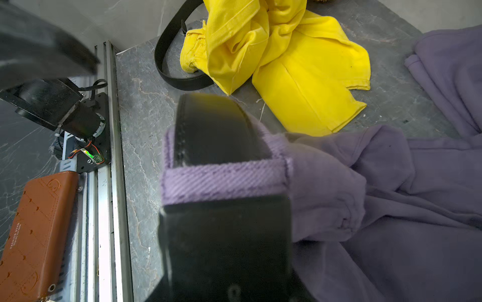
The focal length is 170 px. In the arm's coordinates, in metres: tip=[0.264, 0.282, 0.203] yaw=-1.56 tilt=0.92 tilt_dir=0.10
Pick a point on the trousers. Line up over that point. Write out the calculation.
Trousers: pixel (390, 209)
Spot straight below the gripper: (246, 242)
Gap right in the image: about 0.197 m
Gap up in the image: about 0.039 m
Image right, in the arm's axes = (cos(yaw), sin(yaw)) = (cos(-1.56), sin(-1.56)) = (0.011, -1.000)
Image up, in the arm's axes = (-sin(yaw), cos(yaw)) = (1.000, 0.011)
Move = gap right * image right + gap up * image up = 0.197 * (0.011, -1.000) + 0.039 * (1.000, 0.011) = (0.041, -0.197) m
Target = tip + move = (0.264, 0.282) + (0.041, -0.197) = (0.305, 0.085) m
Length of the move = sqrt(0.041^2 + (-0.197)^2) = 0.201 m
Lined up to begin with (within 0.02 m)? 0.201 >= 0.02, so no
